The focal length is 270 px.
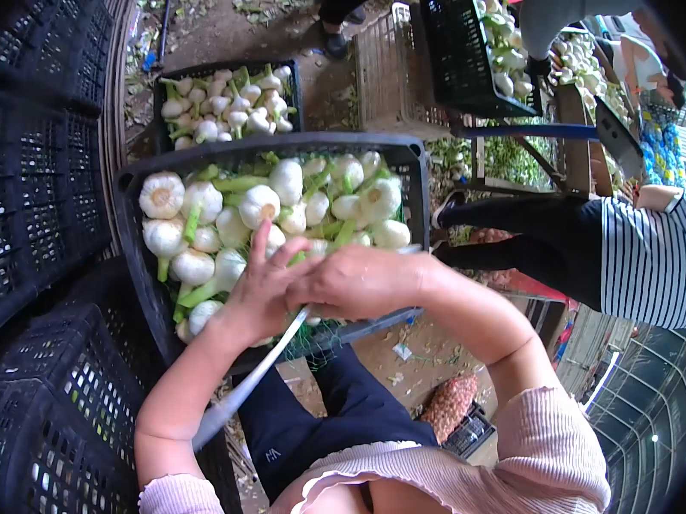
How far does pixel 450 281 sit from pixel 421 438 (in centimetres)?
36.0

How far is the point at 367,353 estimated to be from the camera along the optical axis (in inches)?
54.85

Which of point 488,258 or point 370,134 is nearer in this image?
point 370,134

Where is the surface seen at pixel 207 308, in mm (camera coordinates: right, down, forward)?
(-168, 63, 295)

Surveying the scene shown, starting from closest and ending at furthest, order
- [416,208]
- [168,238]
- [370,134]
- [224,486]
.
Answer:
[168,238] → [370,134] → [416,208] → [224,486]

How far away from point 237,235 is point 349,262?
0.18 metres

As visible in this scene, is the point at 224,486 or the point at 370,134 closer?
the point at 370,134

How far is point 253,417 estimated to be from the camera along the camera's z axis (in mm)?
437

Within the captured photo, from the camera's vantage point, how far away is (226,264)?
316mm

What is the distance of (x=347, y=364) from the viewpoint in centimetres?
64.6

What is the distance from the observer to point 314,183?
0.35 metres

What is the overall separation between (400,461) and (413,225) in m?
0.36

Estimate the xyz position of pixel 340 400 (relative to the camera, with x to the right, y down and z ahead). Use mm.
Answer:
(-2, 321, 534)

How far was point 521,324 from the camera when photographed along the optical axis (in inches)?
9.46

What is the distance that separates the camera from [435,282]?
8.67 inches

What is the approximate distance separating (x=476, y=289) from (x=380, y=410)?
367 mm

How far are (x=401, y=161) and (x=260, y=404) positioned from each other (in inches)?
20.79

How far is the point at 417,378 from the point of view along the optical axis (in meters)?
1.72

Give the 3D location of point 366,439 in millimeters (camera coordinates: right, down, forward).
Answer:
(43, 301, 363)

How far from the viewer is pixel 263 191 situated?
0.28m

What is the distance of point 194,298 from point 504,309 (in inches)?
14.61

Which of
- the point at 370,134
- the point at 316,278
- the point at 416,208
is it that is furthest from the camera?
the point at 416,208
